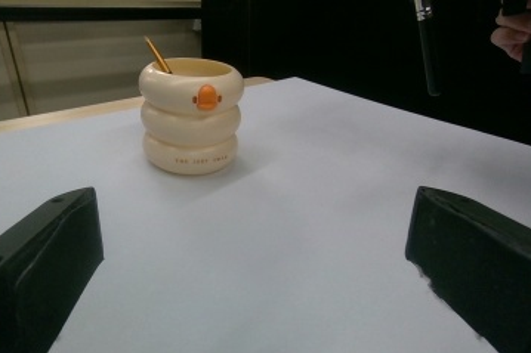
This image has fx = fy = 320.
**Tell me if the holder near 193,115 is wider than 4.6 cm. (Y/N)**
Y

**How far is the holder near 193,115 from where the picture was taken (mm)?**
289 mm

